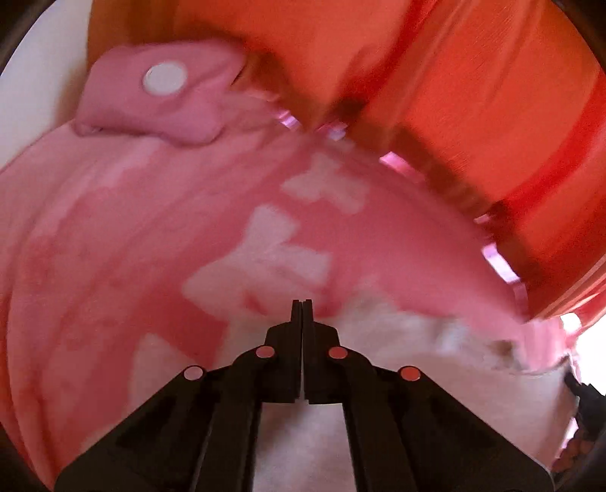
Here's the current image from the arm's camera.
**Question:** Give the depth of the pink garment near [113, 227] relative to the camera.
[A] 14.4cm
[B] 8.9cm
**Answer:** [A]

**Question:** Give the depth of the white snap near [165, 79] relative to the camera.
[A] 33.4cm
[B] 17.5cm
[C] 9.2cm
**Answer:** [B]

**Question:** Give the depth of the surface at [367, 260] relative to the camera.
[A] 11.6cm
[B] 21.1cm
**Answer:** [B]

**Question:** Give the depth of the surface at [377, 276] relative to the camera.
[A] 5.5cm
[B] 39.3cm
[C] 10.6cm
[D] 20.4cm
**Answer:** [D]

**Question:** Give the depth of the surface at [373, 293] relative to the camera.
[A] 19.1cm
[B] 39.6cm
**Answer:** [A]

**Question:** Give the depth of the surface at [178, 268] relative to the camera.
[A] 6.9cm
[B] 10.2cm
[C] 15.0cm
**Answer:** [C]

